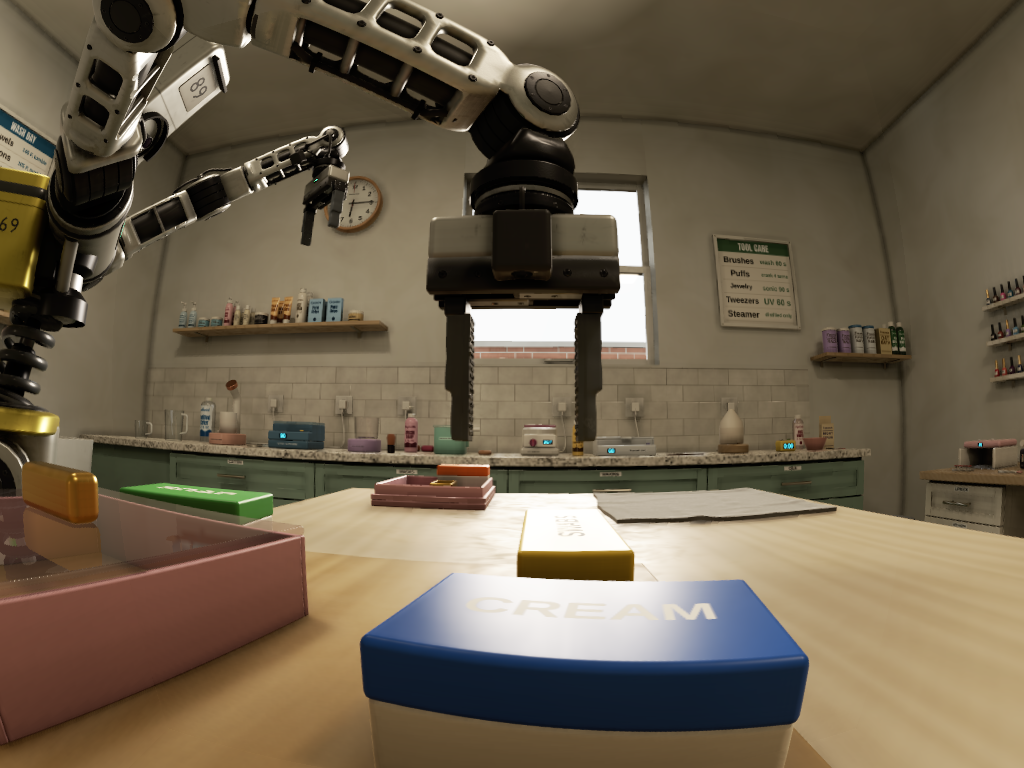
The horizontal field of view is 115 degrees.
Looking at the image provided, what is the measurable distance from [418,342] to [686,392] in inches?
48.12

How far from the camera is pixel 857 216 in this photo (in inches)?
88.66

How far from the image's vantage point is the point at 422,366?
7.353ft

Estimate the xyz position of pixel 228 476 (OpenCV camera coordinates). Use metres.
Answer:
(-1.074, 0.350, 1.704)

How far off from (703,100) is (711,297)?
1.00m

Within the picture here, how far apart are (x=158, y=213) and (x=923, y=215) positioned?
2982 millimetres

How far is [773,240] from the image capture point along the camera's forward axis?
7.321 feet

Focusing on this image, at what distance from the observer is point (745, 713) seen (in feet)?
0.21

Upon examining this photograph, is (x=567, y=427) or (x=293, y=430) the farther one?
(x=567, y=427)

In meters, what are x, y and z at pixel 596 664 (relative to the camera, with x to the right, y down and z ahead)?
(0.014, 0.045, 0.073)

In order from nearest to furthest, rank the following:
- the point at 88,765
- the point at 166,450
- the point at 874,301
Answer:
the point at 88,765
the point at 166,450
the point at 874,301

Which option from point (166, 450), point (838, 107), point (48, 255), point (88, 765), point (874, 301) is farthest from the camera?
point (874, 301)

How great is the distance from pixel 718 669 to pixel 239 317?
253.2cm

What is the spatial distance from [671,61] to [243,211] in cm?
226.9

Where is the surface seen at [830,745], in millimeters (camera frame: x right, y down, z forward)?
(80, 91, 88)

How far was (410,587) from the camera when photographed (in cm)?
22.7

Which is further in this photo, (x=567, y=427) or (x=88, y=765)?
(x=567, y=427)

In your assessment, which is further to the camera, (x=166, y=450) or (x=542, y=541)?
(x=166, y=450)

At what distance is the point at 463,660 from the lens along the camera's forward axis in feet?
0.25

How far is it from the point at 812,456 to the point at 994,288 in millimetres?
1127

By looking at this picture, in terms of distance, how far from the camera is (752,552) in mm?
312

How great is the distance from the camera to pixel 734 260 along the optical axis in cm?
223.8

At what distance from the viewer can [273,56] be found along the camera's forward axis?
1.77m
